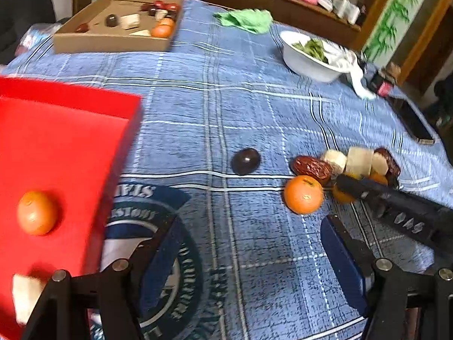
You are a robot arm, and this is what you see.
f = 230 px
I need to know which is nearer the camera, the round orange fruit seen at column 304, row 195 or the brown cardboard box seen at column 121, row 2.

round orange fruit

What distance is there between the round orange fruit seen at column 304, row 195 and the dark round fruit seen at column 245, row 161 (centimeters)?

6.1

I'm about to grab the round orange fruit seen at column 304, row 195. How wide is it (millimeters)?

36

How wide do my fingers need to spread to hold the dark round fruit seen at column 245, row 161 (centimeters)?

2.9

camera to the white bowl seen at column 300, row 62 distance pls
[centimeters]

38.0

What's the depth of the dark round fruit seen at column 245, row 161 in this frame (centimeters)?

21.1

